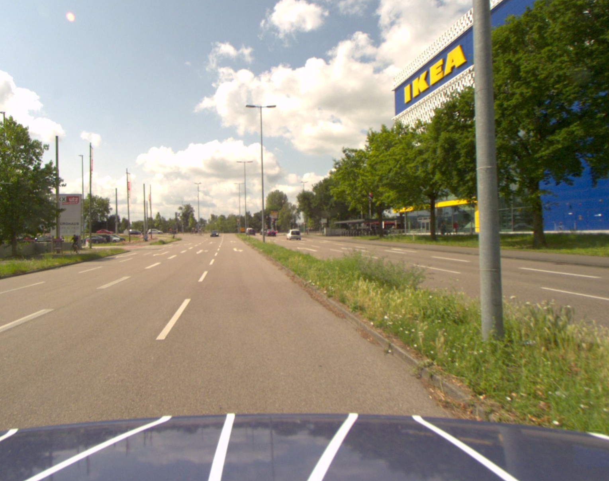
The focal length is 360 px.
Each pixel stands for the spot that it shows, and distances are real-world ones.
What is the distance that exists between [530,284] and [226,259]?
13.5m

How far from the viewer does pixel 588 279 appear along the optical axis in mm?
14454

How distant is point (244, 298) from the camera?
9080mm

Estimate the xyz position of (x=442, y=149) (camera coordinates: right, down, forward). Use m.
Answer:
(8.72, -6.16, 26.64)

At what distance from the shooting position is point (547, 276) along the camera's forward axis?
1477 cm

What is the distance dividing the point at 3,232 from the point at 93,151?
16546 millimetres

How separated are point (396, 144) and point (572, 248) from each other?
59.3 feet

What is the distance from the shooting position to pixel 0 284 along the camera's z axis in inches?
467

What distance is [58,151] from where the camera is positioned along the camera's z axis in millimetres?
26126

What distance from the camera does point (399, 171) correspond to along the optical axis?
3430 cm

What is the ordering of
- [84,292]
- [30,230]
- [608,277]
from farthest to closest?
[30,230] > [608,277] > [84,292]

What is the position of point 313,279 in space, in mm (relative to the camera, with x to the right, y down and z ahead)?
(96, 981, 9446)

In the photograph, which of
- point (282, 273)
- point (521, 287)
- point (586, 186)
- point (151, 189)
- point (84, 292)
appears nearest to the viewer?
point (84, 292)

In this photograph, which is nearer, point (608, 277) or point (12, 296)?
point (12, 296)

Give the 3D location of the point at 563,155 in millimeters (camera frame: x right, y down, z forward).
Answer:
(14275, -4936, 24242)

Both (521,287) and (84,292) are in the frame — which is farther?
(521,287)

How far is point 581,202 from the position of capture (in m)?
43.4

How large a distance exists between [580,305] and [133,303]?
9718mm

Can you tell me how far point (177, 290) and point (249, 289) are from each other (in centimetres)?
213

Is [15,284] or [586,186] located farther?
[586,186]

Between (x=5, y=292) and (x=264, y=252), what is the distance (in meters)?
14.5

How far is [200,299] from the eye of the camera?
872 cm

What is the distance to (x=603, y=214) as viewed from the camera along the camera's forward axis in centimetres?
4141
